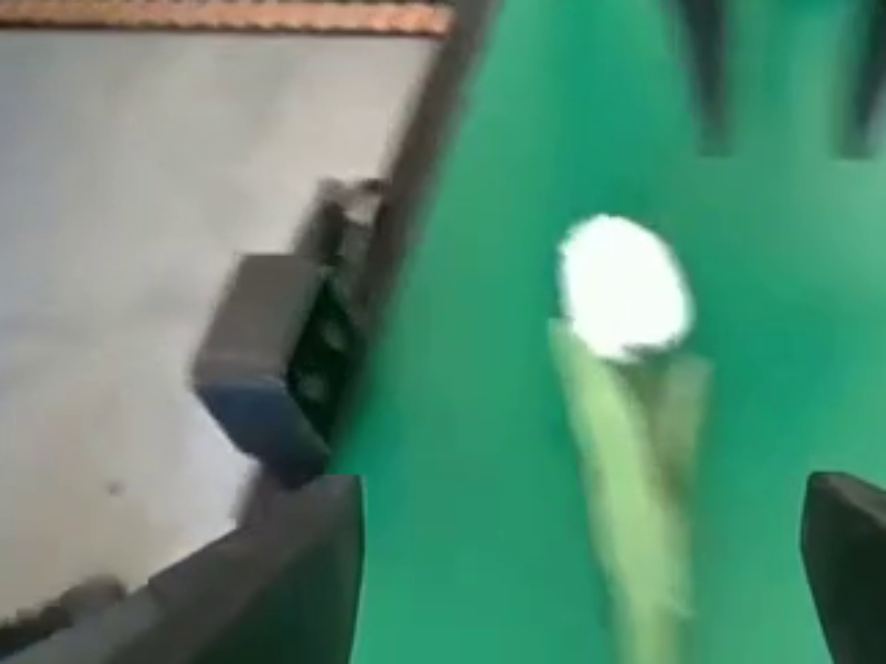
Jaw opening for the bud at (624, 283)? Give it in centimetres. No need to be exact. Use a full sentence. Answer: The real-world width of the bud at (624, 283) is close to 4 cm.
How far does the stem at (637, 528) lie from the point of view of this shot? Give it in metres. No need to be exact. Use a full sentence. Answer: The estimated depth of the stem at (637, 528) from the camera is 0.25 m.
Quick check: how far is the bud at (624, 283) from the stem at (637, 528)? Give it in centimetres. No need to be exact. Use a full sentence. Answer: Measured point to point, the bud at (624, 283) and the stem at (637, 528) are 7 cm apart.
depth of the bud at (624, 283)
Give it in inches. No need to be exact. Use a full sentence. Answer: From where the picture was taken, the bud at (624, 283) is about 11 in away.
